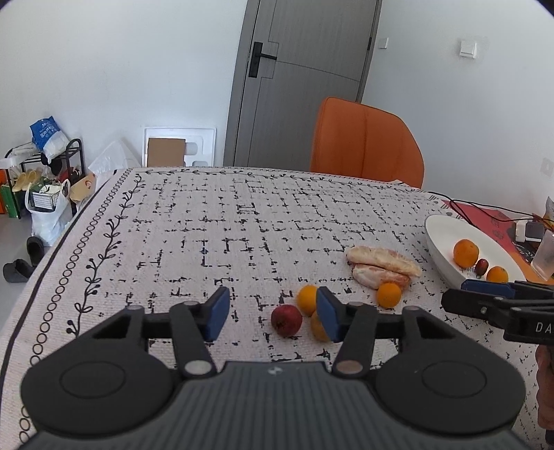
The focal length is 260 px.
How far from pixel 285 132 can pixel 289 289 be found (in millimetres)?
1565

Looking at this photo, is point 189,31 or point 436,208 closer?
point 436,208

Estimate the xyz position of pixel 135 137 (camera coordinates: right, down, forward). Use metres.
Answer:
(-0.892, -0.595, 1.393)

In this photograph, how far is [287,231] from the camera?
306mm

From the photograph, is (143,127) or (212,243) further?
(143,127)

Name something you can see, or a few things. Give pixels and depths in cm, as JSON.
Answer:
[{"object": "table", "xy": [242, 215], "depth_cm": 32.6}]

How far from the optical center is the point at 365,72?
4.805 ft

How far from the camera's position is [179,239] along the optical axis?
0.263 m

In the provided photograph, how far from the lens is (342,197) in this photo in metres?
0.417

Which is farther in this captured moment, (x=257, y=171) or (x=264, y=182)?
(x=257, y=171)

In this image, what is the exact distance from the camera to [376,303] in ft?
0.774

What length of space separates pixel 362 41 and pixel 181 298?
189.8 centimetres

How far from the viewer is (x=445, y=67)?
85.9cm

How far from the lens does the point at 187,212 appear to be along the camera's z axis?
0.308m

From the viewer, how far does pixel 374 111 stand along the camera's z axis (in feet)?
2.606

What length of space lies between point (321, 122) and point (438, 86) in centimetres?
83.3

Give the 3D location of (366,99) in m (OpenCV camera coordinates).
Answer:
(0.629, -0.906, 1.534)

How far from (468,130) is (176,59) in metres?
1.583
